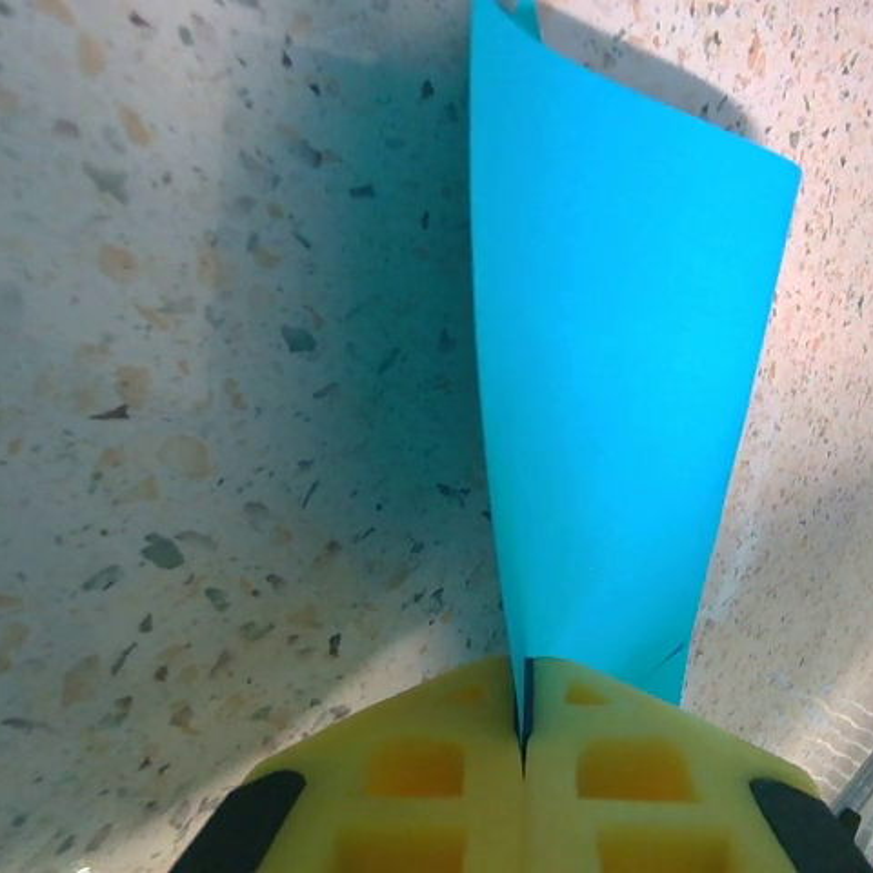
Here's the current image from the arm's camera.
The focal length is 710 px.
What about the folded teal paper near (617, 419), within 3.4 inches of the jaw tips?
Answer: yes
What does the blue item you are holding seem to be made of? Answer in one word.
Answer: Paper
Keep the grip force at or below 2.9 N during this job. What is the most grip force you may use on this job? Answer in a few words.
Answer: 2.9 N at most
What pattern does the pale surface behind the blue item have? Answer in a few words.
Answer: Speckled with grey and tan chips
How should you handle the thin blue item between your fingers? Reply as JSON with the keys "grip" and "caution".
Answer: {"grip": "light but steady pinch", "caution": "move slowly to avoid creasing or tearing it"}
